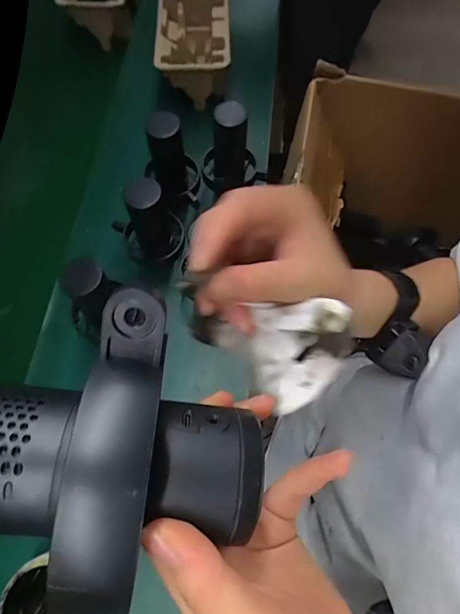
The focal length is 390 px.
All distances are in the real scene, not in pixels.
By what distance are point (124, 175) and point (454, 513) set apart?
931 millimetres

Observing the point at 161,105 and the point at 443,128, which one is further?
the point at 161,105

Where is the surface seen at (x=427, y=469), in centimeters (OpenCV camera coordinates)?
(12.4, 10.3, 24.5)

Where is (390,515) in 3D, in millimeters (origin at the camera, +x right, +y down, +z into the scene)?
(100, 130, 242)

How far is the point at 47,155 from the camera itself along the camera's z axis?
999 mm

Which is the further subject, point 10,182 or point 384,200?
point 10,182

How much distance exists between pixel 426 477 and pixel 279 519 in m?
0.110

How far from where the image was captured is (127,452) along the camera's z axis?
0.467 ft

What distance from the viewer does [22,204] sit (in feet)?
3.598

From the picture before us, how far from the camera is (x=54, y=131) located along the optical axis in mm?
955

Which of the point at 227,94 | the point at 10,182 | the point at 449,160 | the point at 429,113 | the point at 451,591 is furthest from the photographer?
the point at 10,182

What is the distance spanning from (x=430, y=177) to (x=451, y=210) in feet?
0.513

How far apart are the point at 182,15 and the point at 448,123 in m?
0.513

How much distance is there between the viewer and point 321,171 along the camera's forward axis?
0.665 meters

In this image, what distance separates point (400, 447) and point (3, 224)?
1.196 metres

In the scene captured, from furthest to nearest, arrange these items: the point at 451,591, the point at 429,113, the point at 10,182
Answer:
the point at 10,182
the point at 429,113
the point at 451,591

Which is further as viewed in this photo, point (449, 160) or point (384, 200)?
point (384, 200)

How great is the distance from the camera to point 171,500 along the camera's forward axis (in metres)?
0.143

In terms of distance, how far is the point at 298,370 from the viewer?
0.224 meters

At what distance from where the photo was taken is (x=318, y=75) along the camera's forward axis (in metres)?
0.610

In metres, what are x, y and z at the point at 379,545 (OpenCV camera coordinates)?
(0.090, 0.143, 0.232)

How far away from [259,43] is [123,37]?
30.6 cm

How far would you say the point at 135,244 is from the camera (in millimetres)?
605
